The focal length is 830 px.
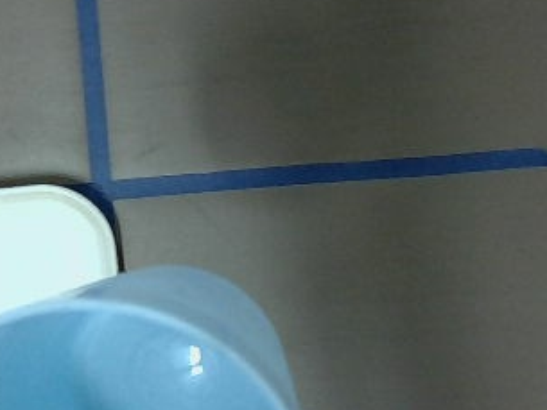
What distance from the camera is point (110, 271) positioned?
409 millimetres

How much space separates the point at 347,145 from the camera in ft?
1.348

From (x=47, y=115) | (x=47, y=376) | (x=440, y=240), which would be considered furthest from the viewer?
(x=440, y=240)

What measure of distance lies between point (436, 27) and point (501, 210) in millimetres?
99

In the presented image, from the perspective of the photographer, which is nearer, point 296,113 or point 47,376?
point 47,376

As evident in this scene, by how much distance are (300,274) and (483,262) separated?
3.71 inches

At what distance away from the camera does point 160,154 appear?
15.93 inches

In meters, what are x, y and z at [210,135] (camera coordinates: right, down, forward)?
(-0.031, -0.034, 0.404)

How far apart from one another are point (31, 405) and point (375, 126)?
0.838ft

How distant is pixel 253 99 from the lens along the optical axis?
40.2cm

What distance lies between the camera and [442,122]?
1.352 ft

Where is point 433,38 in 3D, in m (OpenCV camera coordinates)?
(0.077, -0.081, 0.402)

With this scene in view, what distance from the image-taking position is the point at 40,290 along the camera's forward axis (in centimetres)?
41.3

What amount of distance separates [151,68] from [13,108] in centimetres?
6.9

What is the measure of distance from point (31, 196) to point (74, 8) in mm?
93

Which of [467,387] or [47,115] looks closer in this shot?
[47,115]

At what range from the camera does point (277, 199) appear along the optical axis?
41.5cm

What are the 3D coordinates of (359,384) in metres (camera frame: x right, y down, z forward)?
(0.045, 0.094, 0.441)

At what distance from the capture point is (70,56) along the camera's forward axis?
15.35 inches

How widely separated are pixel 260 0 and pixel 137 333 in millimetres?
223

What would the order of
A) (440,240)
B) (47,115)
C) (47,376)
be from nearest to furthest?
(47,376) < (47,115) < (440,240)

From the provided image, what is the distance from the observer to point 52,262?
41.0 centimetres

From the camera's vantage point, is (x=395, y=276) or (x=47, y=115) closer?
(x=47, y=115)
